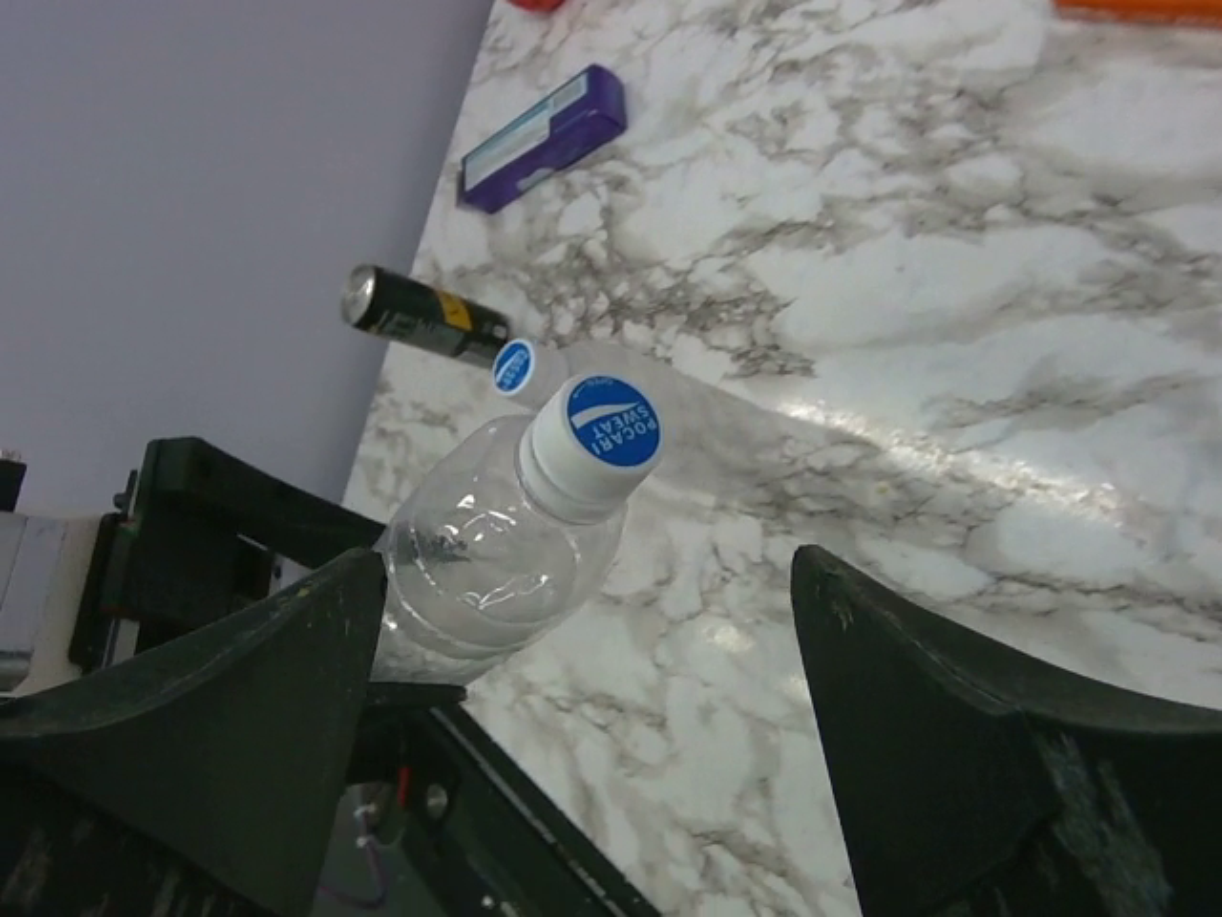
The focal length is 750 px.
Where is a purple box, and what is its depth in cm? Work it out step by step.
Pixel: (583, 115)
Opposite edges: (523, 115), (559, 170)
Span in the image = √((559 − 523)² + (170 − 115)²) = 66 px
Physical span ≈ 5.6 cm
Distance from the camera = focal length × physical span / span in the image = 750 × 5.6 / 66 = 63.6 cm
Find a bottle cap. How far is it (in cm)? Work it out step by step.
Pixel: (592, 444)
Opposite edges: (540, 505), (638, 390)
Span in the image = √((638 − 540)² + (505 − 390)²) = 151 px
Physical span ≈ 3.8 cm
Distance from the camera = focal length × physical span / span in the image = 750 × 3.8 / 151 = 18.9 cm
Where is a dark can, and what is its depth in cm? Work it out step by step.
Pixel: (388, 304)
Opposite edges: (415, 344), (435, 288)
Span in the image = √((435 − 415)² + (344 − 288)²) = 59 px
Physical span ≈ 5.1 cm
Distance from the camera = focal length × physical span / span in the image = 750 × 5.1 / 59 = 64.8 cm
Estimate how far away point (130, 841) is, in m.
0.071
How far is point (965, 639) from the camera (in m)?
0.095
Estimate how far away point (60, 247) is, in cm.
67.5
